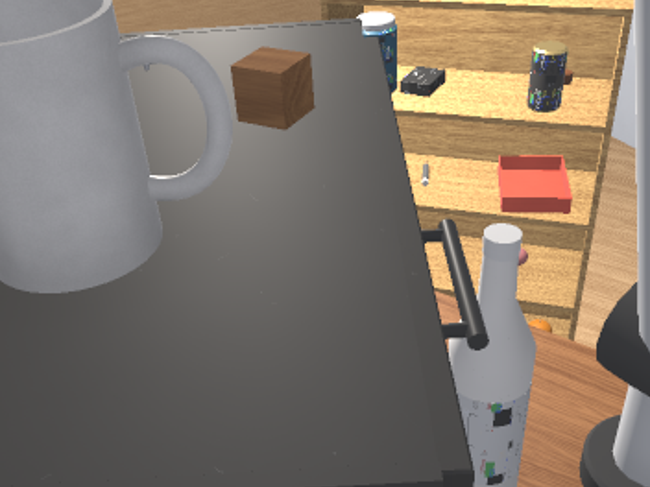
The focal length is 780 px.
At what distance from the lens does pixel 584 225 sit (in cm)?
163.2

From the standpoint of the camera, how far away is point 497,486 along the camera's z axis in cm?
73.3

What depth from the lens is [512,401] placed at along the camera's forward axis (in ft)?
2.209

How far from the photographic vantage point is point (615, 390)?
0.883 m

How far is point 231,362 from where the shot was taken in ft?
0.872

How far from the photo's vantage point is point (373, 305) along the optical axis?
0.945ft

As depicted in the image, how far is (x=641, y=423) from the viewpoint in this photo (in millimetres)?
695

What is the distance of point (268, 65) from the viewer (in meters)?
0.414
